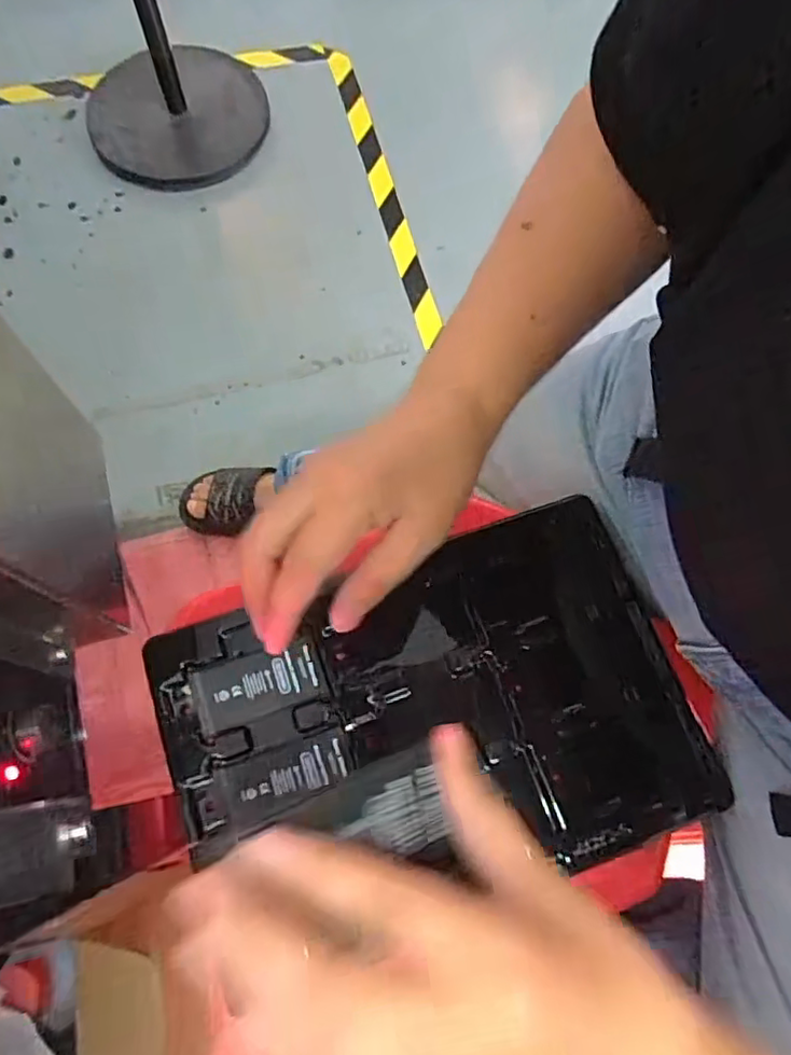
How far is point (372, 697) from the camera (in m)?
0.414
